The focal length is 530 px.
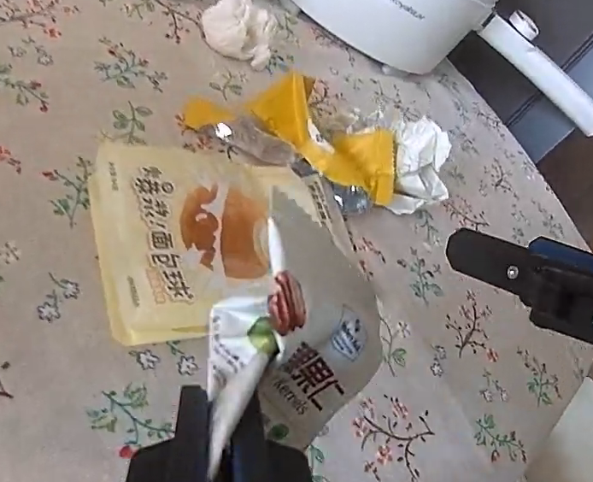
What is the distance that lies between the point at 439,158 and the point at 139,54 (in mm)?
202

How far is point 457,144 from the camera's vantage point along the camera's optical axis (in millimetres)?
484

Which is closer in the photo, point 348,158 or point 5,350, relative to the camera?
point 5,350

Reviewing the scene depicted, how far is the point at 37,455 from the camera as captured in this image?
0.165m

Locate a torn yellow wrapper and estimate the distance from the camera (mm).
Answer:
(363, 161), 327 mm

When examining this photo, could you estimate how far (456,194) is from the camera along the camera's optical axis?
1.398 feet

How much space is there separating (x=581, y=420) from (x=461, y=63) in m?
0.522

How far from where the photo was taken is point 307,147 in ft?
0.960

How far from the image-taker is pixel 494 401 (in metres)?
0.313

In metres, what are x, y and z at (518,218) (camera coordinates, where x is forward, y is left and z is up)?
(0.472, -0.213, 0.023)

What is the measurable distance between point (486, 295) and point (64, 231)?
11.45 inches

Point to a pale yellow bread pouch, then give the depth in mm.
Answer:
[155, 248], 224 mm

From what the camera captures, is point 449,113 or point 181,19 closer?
point 181,19

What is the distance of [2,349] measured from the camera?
178 mm

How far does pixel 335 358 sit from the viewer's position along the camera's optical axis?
13.1cm

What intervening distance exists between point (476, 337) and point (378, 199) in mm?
117

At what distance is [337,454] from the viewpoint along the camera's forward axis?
0.234 metres

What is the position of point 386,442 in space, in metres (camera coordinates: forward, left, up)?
(0.253, -0.049, -0.102)

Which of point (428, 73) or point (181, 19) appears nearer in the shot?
point (181, 19)

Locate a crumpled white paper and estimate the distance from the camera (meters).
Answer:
(419, 161), 0.320 meters

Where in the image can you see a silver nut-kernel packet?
(318,332)

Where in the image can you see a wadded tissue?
[240,26]
